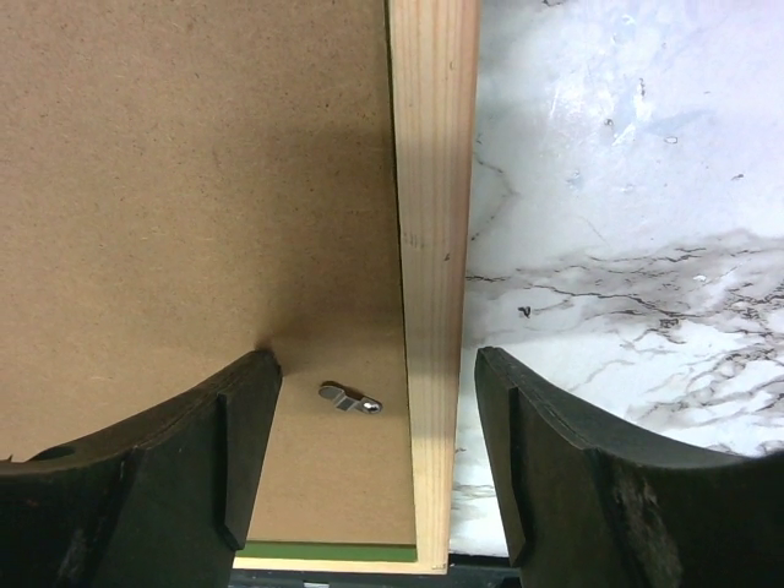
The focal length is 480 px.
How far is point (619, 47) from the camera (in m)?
0.099
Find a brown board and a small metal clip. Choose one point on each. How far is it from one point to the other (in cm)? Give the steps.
Brown board: pixel (197, 172), depth ≈ 11.1 cm
Small metal clip: pixel (347, 398), depth ≈ 16.0 cm
Offset in the image plane ≈ 6.9 cm
Depth offset = 16.0 - 11.1 = 4.9 cm
Distance = √(offset in the image plane² + depth offset²) = √(6.9² + 4.9²) = 8.5 cm
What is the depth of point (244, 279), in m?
0.130
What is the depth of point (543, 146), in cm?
11.3
